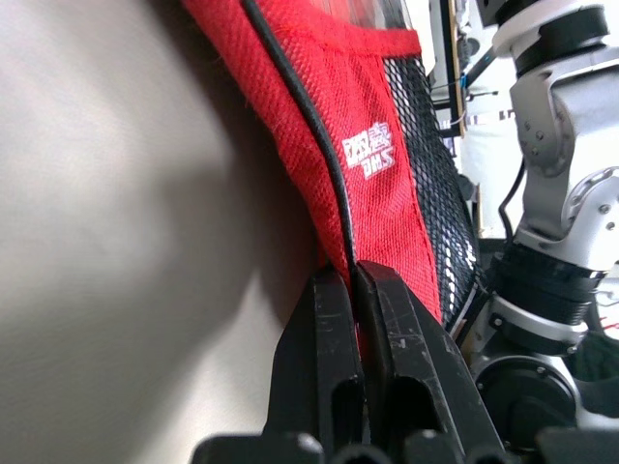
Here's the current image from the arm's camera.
Question: Depth-wise, the case near [372, 155] or the spot at pixel [92, 52]: which comes first?
Answer: the spot at pixel [92, 52]

Question: Depth-wise, the spot at pixel [234, 380] or the spot at pixel [112, 306]: which comes first?
Answer: the spot at pixel [112, 306]

Question: Depth-wise, the spot at pixel [38, 448] or the spot at pixel [211, 179]: which comes first?
Answer: the spot at pixel [38, 448]

